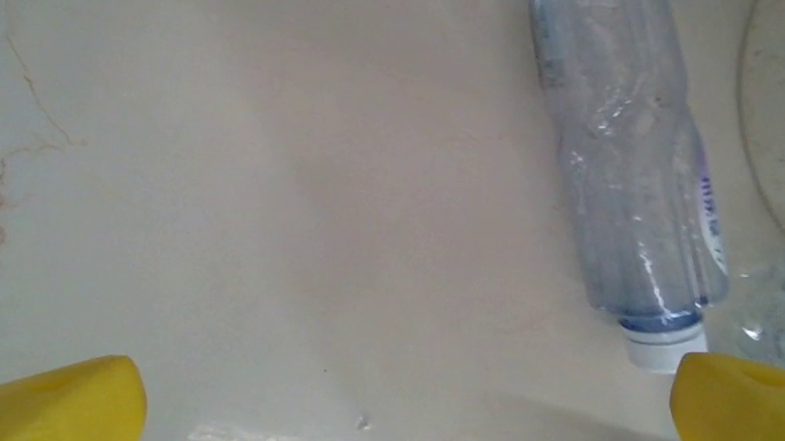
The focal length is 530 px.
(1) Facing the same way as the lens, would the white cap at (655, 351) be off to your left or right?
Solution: right
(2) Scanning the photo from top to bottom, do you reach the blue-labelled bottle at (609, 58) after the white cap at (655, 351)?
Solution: no
